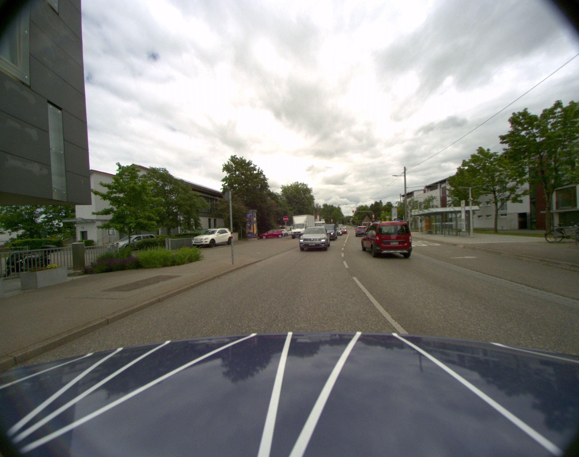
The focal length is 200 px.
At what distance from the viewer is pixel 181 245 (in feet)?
63.2

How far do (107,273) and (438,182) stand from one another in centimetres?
5875

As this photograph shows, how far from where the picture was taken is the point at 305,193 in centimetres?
6941

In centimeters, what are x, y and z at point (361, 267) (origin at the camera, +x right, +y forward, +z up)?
(279, 806, -145)

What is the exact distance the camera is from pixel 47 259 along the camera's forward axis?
29.9ft

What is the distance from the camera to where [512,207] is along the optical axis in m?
29.6

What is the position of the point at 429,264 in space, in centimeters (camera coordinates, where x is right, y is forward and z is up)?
(577, 847, -142)

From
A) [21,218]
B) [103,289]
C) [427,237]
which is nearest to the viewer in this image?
[103,289]

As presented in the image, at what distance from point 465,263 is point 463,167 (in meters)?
30.8

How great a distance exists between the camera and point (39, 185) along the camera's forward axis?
6.19m

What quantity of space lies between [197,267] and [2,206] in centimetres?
625

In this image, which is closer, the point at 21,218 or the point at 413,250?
the point at 413,250

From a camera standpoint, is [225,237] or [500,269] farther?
[225,237]

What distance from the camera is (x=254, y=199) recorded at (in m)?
30.4

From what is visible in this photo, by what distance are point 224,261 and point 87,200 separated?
5916 millimetres

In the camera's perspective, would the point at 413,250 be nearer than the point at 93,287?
No

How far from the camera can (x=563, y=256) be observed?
7.64 m

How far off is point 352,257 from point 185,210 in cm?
1450

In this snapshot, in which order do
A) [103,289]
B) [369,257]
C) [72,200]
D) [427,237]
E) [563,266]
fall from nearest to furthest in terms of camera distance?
1. [103,289]
2. [563,266]
3. [72,200]
4. [369,257]
5. [427,237]

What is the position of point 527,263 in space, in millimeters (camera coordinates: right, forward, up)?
(8806, 7545, -1207)

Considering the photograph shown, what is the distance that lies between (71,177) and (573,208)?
131ft

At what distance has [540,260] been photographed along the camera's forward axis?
23.7 ft

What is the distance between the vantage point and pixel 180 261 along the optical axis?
9.28 m
